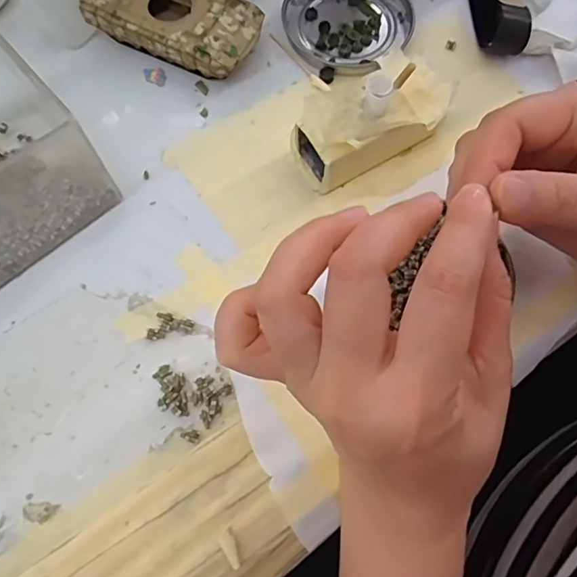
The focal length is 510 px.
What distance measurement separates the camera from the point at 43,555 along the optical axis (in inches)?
8.75

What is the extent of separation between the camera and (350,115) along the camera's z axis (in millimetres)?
248

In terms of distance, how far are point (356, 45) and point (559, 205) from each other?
184mm

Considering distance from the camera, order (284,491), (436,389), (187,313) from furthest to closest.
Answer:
(187,313)
(284,491)
(436,389)

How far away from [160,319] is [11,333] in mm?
71

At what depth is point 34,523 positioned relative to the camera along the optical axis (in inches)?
9.02

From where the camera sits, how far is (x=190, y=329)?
25.1 cm

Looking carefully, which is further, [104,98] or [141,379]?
[104,98]

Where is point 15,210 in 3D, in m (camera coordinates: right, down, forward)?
(-0.138, -0.041, 0.263)

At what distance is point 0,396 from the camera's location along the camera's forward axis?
0.245m

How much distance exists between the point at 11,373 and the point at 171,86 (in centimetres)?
17.6

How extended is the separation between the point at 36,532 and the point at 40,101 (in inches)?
8.52

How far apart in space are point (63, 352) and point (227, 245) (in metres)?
0.093

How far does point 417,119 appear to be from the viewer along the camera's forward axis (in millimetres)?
247

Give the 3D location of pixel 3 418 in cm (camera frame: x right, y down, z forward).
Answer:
(-12.9, 5.8, 24.2)

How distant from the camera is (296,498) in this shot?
8.98 inches

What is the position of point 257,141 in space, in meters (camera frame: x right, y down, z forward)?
(-0.017, -0.084, 0.284)

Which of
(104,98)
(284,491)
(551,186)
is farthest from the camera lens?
(104,98)

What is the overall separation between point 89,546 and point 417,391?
160 millimetres

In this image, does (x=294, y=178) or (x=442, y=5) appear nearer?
(x=294, y=178)

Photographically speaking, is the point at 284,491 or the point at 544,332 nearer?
the point at 284,491

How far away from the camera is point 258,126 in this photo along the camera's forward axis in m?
0.286

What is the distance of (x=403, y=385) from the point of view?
0.481 feet
